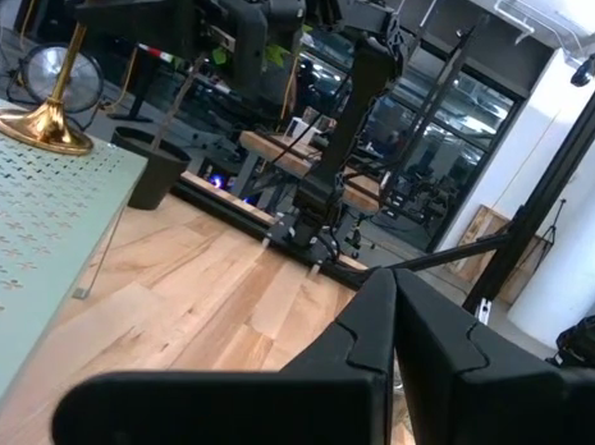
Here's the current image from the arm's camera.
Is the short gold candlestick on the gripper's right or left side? left
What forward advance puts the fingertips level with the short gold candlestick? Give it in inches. 7.9 inches
